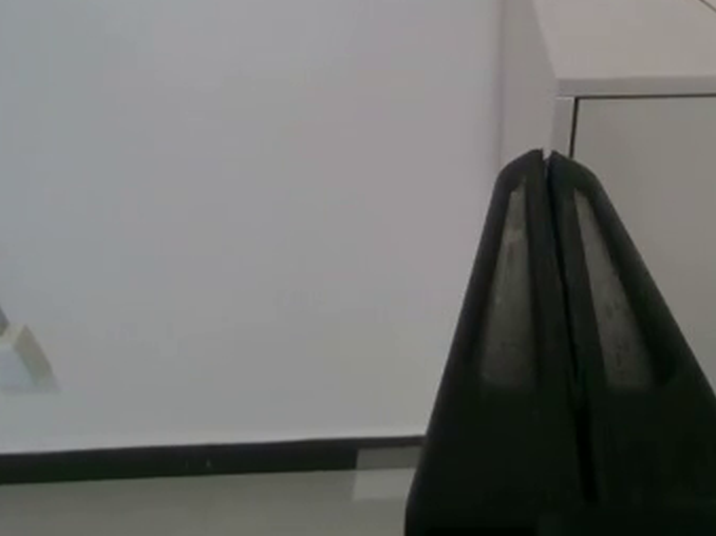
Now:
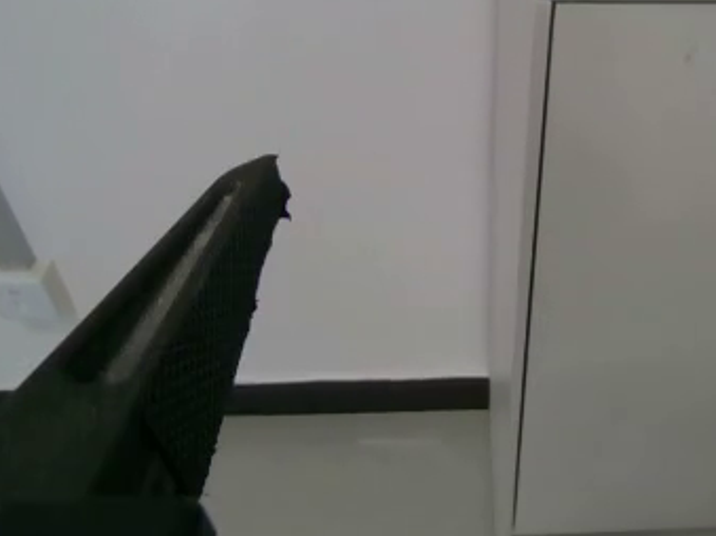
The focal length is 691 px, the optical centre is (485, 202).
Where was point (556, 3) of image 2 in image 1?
[579, 99]
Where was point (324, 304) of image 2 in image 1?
[319, 366]
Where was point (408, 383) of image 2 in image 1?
[410, 443]
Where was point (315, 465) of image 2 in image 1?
[311, 533]
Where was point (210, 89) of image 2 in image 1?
[190, 149]
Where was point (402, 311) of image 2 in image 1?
[402, 372]
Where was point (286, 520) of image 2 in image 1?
out of view
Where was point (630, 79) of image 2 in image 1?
[665, 180]
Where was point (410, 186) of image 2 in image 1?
[411, 246]
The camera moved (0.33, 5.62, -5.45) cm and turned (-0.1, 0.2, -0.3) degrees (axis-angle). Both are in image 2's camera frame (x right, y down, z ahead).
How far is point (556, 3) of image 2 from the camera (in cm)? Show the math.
Same point in image 1: (579, 99)
Lens distortion: small
Corrected for the turn = (579, 99) rotated by (0.1, -0.2, 0.3) degrees = (577, 98)
Shift in y = 98 − 3 = 95 px
Pixels from centre = 98 − 202 = -104 px
Depth = (focal length × move down − pixels from centre × move ahead) / shift = (691 × 5.62 − (-104) × (-5.45)) / 95 = (3883.42 − 566.8) / 95 = 3316.62 / 95 = 34.9 cm
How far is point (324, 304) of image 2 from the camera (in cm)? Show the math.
Same point in image 1: (319, 366)
Lens distortion: small
Corrected for the turn = (319, 366) rotated by (0.1, -0.2, 0.3) degrees = (316, 364)
Shift in y = 364 − 304 = 60 px
Pixels from centre = 364 − 202 = 162 px
Depth = (focal length × move down − pixels from centre × move ahead) / shift = (691 × 5.62 − 162 × (-5.45)) / 60 = (3883.42 − (-882.9)) / 60 = 4766.32 / 60 = 79.4 cm
